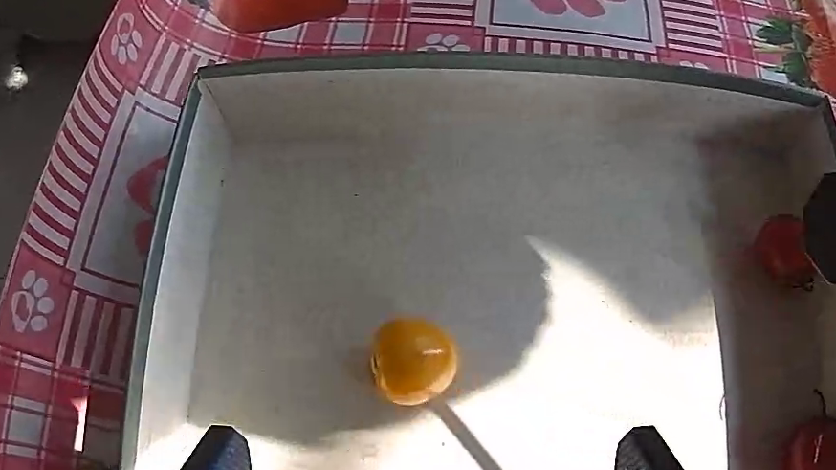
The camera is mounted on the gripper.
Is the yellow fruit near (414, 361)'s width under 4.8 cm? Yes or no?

yes

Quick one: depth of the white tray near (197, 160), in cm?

17.4

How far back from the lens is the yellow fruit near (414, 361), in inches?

6.0

